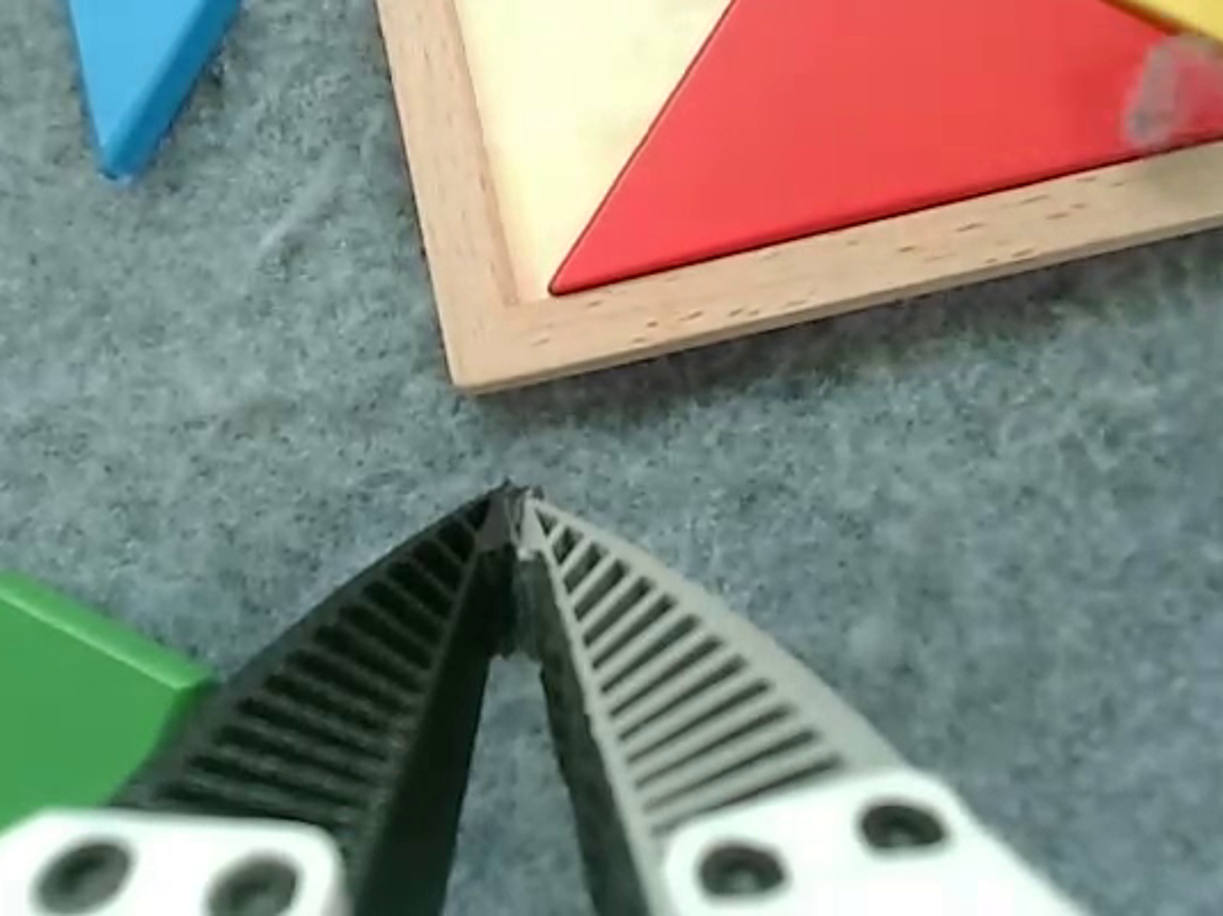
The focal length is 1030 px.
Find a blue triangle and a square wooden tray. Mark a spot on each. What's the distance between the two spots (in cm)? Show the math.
Blue triangle: pixel (154, 10), depth: about 15.0 cm
Square wooden tray: pixel (507, 342), depth: about 13.4 cm
Offset across the image: about 7.1 cm
Depth offset = 15.0 - 13.4 = 1.6 cm
Distance = sqrt(offset across the image^2 + depth offset^2) = sqrt(7.1^2 + 1.6^2) = 7.3 cm
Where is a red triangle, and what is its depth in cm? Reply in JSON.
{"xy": [898, 67], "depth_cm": 13.1}
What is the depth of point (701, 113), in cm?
13.5
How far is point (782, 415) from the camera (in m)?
0.136
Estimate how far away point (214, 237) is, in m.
0.152
